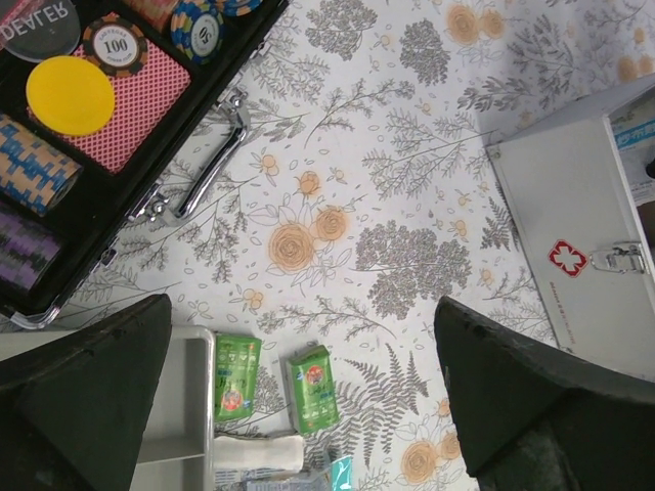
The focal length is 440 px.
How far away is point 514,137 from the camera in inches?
17.46

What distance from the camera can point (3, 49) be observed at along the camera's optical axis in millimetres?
259

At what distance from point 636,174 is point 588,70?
0.150 metres

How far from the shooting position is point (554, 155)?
1.305 feet

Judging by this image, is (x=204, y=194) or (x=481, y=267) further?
(x=481, y=267)

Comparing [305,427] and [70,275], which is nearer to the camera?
[70,275]

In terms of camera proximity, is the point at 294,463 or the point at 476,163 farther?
the point at 476,163

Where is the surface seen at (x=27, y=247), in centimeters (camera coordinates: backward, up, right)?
(-23.9, -0.1, -17.1)

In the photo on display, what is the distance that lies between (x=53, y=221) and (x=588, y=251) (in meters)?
0.435

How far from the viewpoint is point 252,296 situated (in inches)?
13.57

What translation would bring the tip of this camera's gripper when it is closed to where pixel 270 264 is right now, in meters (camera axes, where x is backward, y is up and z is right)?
(-0.203, 0.005, -0.036)

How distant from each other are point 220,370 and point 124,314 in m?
0.209

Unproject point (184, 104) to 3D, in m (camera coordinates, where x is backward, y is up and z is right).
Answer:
(-0.296, 0.096, -0.098)

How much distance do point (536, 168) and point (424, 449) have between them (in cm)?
28.4

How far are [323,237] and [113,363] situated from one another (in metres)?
0.277

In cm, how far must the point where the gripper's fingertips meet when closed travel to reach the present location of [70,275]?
18.0

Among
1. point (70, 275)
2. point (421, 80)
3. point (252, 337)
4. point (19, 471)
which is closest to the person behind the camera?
point (19, 471)

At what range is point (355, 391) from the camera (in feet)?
1.260

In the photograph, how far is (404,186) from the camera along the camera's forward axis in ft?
1.348

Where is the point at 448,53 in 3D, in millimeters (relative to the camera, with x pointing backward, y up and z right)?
(-437, 188, 118)

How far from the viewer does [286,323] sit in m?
0.356

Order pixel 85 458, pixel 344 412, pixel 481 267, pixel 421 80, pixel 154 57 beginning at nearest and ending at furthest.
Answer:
pixel 85 458
pixel 154 57
pixel 344 412
pixel 421 80
pixel 481 267

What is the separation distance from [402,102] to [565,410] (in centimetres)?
37.4

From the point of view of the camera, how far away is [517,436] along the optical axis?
0.298ft

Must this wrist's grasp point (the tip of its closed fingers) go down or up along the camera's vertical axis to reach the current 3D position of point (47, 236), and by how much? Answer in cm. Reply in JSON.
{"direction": "up", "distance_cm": 2.5}

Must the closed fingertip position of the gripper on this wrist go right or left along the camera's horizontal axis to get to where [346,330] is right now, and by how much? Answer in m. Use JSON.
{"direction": "right", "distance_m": 0.026}

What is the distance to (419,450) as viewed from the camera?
41.2cm
